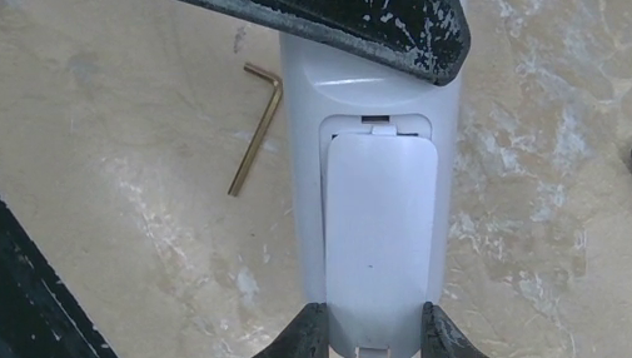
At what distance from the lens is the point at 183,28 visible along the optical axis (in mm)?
281

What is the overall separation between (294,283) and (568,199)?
0.138m

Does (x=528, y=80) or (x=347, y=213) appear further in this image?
(x=528, y=80)

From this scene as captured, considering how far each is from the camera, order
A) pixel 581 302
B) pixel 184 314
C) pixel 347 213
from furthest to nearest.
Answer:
pixel 184 314 → pixel 581 302 → pixel 347 213

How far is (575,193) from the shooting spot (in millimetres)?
248

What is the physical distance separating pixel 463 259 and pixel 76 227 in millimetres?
189

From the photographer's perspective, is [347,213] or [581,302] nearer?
[347,213]

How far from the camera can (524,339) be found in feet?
0.806

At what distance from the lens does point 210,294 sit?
0.882ft

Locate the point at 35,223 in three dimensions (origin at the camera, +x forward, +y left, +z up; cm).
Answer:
(28.3, 13.6, -2.2)

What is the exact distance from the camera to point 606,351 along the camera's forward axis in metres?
0.240

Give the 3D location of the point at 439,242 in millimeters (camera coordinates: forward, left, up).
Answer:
(140, -33, -17)

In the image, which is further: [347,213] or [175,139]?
[175,139]

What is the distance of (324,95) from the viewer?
0.439 ft

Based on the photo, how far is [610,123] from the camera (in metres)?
0.248

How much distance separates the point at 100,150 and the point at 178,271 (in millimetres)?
70

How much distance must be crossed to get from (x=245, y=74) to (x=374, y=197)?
15.8 centimetres

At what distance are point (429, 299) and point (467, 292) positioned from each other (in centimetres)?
12.1

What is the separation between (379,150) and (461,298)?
14.6 centimetres

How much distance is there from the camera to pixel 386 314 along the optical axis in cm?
13.8

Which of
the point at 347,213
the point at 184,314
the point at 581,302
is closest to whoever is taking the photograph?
the point at 347,213

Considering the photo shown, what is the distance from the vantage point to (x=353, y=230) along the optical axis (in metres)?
0.137

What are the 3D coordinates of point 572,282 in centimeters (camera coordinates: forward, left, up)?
(24.5, -12.3, -4.9)
